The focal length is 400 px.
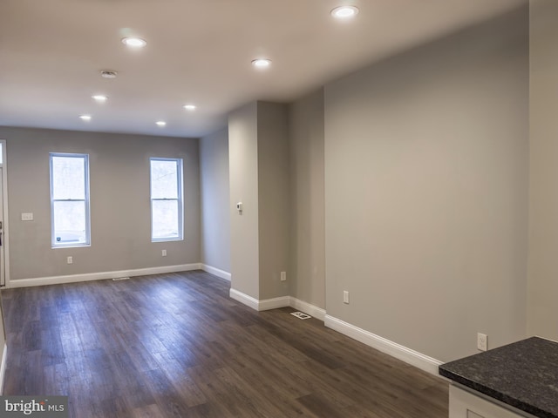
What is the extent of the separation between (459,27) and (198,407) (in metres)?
3.15

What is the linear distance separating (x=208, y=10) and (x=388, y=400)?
280cm

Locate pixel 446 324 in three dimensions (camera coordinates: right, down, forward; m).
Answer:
(1.26, 0.87, 2.96)

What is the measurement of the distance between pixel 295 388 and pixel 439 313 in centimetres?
123

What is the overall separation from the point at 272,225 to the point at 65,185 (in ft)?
13.3

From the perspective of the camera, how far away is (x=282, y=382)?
2975 millimetres

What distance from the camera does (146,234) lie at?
23.9 ft

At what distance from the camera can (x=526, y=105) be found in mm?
2457

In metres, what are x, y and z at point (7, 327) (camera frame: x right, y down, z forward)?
(-2.96, 1.30, 4.30)

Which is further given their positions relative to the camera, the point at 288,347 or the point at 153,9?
the point at 288,347

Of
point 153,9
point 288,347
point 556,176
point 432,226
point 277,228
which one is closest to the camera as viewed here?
point 556,176

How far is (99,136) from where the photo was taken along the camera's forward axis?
6.88m

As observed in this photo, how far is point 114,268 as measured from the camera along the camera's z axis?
23.1ft

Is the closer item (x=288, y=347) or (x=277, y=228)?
(x=288, y=347)

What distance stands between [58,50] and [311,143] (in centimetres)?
262

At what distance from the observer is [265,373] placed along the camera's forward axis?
10.3 ft

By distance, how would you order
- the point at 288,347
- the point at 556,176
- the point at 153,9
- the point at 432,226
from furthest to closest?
the point at 288,347
the point at 432,226
the point at 153,9
the point at 556,176

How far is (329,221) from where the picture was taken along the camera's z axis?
414cm

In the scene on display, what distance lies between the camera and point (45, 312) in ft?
16.1

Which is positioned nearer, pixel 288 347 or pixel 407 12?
pixel 407 12

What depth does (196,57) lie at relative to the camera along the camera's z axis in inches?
129

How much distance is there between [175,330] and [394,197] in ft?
8.66

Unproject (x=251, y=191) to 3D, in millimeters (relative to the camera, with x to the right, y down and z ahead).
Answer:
(-344, -224, 4953)
